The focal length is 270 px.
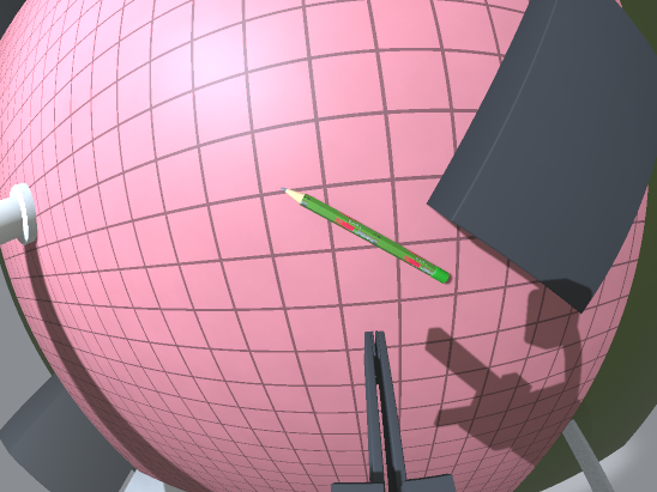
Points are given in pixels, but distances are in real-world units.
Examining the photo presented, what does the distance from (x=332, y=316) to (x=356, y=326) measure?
0.020m

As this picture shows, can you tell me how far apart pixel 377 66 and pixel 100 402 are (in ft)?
2.242

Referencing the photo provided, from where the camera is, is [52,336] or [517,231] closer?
[517,231]

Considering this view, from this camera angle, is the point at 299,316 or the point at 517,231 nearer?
the point at 517,231

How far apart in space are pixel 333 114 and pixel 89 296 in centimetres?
34.2

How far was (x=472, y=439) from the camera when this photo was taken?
9.61 inches

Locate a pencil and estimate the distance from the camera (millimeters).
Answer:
[368,235], 169 millimeters

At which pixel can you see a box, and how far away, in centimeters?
[561, 139], 9.6 centimeters

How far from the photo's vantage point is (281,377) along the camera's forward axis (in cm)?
22.9

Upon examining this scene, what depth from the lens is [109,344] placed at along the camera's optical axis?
260mm

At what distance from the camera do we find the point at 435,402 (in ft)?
0.732

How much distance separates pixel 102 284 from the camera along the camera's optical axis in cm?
22.7

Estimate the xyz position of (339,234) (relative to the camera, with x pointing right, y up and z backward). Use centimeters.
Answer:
(0.8, 0.8, -18.0)

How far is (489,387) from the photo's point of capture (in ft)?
0.695

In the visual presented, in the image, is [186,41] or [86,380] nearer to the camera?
[186,41]

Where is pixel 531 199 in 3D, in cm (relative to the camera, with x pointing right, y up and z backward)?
(10.3, 2.4, -10.9)

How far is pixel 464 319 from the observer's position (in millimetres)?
190

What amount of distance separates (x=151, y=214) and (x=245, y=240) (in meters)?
0.091

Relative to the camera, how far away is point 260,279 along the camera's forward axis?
0.197 meters
